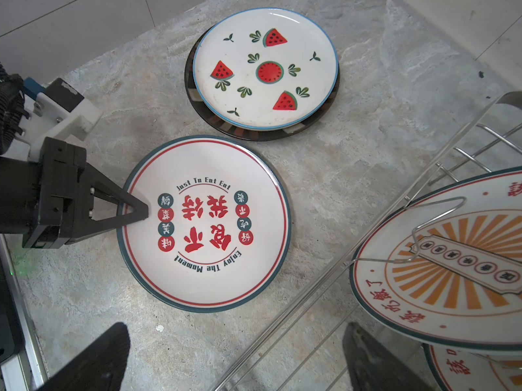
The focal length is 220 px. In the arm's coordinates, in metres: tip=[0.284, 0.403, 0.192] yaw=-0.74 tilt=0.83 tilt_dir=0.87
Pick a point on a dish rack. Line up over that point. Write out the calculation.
Dish rack: pixel (259, 353)
Where the gripper would land: (234, 313)
Error right in the image ≈ 0.027 m
Error up in the image ≈ -0.039 m
Image right, in the arm's axes = (cos(yaw), sin(yaw)) = (cos(-0.74), sin(-0.74)) = (0.738, -0.674)
Image up, in the arm's axes = (-sin(yaw), cos(yaw)) = (0.674, 0.738)
Move = error right * image right + error up * image up = 0.027 * (0.738, -0.674) + (-0.039) * (0.674, 0.738) = (-0.006, -0.047) m
Goal = tip + move = (0.284, 0.403) + (-0.006, -0.047) = (0.278, 0.356) m
Length of the move = sqrt((-0.006)^2 + (-0.047)^2) = 0.047 m
Lined up already (within 0.02 m)? 0.047 >= 0.02, so no
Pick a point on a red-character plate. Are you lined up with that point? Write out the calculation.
Red-character plate: pixel (205, 253)
Where the gripper would land: (234, 313)
Error right in the image ≈ -0.035 m
Error up in the image ≈ 0.063 m
Image right, in the arm's axes = (cos(yaw), sin(yaw)) = (cos(-0.74), sin(-0.74)) = (0.738, -0.674)
Image up, in the arm's axes = (-sin(yaw), cos(yaw)) = (0.674, 0.738)
Move = error right * image right + error up * image up = -0.035 * (0.738, -0.674) + 0.063 * (0.674, 0.738) = (0.017, 0.070) m
Goal = tip + move = (0.284, 0.403) + (0.017, 0.070) = (0.301, 0.473) m
Length of the move = sqrt(0.017^2 + 0.070^2) = 0.072 m
Lined up (within 0.02 m)? 0.072 >= 0.02, so no
